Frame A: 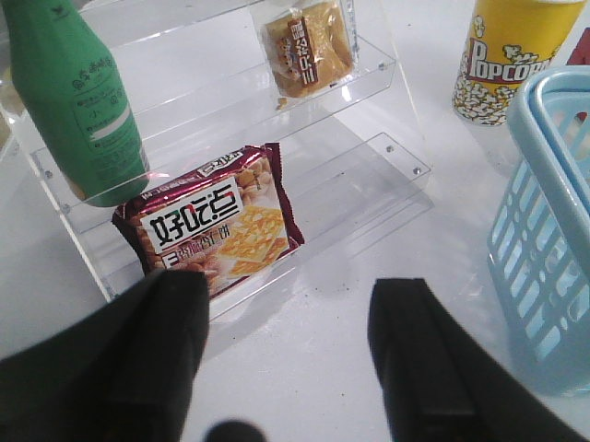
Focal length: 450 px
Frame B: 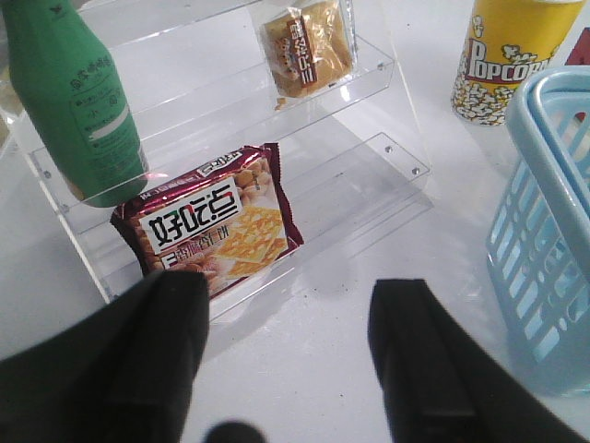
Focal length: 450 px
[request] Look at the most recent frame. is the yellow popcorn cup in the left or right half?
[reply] Right
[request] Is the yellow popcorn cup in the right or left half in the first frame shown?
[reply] Right
